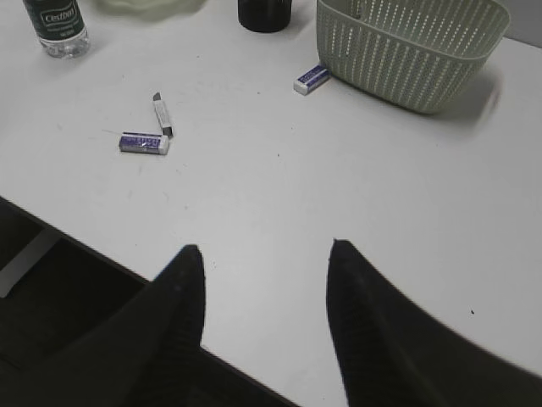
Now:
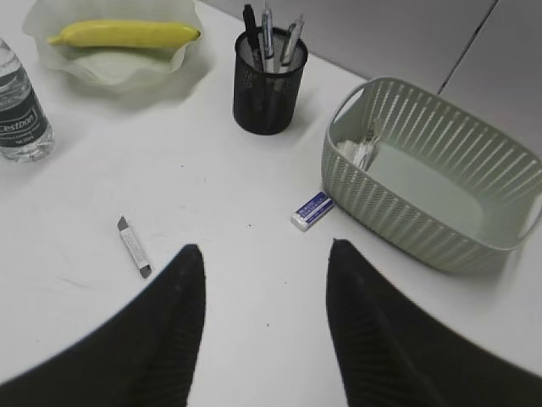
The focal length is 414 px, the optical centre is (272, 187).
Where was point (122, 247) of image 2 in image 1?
[153, 111]
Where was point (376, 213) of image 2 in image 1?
[366, 64]
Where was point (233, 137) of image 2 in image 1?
[240, 37]
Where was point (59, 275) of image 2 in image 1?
[102, 129]
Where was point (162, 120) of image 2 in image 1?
[178, 28]
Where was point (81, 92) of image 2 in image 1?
[109, 12]
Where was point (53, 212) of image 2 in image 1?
[93, 89]
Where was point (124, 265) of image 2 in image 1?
[154, 122]
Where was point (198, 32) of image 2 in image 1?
out of view
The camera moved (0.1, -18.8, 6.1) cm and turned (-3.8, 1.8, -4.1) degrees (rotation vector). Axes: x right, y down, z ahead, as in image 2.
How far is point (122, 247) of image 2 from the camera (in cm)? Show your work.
Match in image 1: (153, 111)
Lens distortion: small
With the camera's turn undone = (153, 111) rotated by (3.8, -1.8, 4.1) degrees = (144, 72)
Parallax in y = 72 − 247 = -175 px
Pixels from centre = 72 − 187 = -115 px
Depth = (focal length × move down − pixels from centre × move ahead) ÷ parallax = (414 × (-18.8) − (-115) × 6.1) ÷ (-175) = (-7783.2 − (-701.5)) ÷ (-175) = -7081.7 ÷ (-175) = 40.5 cm
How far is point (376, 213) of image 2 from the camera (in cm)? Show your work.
Match in image 1: (366, 64)
Lens distortion: small
With the camera's turn undone = (366, 64) rotated by (3.8, -1.8, 4.1) degrees = (364, 41)
Parallax in y = 41 − 213 = -172 px
Pixels from centre = 41 − 187 = -146 px
Depth = (focal length × move down − pixels from centre × move ahead) ÷ parallax = (414 × (-18.8) − (-146) × 6.1) ÷ (-172) = (-7783.2 − (-890.6)) ÷ (-172) = -6892.6 ÷ (-172) = 40.1 cm
